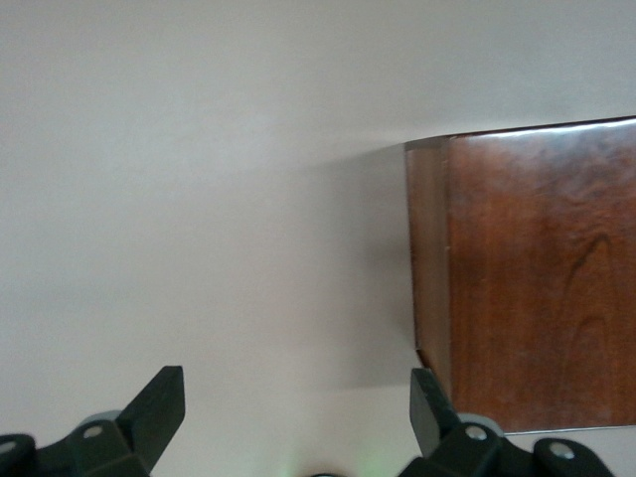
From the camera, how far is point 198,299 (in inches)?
25.31

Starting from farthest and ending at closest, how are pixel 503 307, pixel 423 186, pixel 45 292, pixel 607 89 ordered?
pixel 45 292
pixel 607 89
pixel 423 186
pixel 503 307

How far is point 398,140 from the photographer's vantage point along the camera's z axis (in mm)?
580

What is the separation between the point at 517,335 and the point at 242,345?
0.429m

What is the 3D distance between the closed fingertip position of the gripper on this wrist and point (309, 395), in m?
0.551

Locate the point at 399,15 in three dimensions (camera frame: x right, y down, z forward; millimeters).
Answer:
(112, -323, 543)

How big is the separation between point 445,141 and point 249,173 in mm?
319

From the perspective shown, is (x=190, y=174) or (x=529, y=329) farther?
(x=190, y=174)

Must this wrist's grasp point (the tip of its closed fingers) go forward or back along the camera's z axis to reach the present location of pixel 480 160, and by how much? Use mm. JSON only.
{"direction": "forward", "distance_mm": 214}

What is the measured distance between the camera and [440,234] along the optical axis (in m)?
0.420

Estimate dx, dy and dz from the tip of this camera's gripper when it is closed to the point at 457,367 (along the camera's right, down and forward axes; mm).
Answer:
(162, 76, 263)

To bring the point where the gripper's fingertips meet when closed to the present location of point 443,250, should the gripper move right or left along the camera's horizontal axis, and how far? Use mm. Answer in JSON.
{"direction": "right", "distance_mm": 142}

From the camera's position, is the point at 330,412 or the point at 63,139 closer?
the point at 63,139

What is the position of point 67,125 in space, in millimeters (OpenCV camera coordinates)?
(-391, -180, 588)

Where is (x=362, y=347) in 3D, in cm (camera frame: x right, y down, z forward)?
(7.0, 17.7, 65.3)

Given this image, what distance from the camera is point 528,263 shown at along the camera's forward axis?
1.307 ft

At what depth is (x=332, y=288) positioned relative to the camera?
632 mm

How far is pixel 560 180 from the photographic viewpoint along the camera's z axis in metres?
0.379

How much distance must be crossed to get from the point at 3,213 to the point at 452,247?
0.690 m

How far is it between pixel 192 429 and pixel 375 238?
1.578 feet

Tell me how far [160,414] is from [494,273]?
1.187ft

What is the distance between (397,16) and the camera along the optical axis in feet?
1.782

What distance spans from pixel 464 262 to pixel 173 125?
18.19 inches

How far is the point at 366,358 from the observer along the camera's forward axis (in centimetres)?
65.8

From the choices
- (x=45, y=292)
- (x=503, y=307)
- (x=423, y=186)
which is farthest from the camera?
(x=45, y=292)

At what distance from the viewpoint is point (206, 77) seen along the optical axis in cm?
56.8

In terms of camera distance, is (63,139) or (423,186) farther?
(63,139)
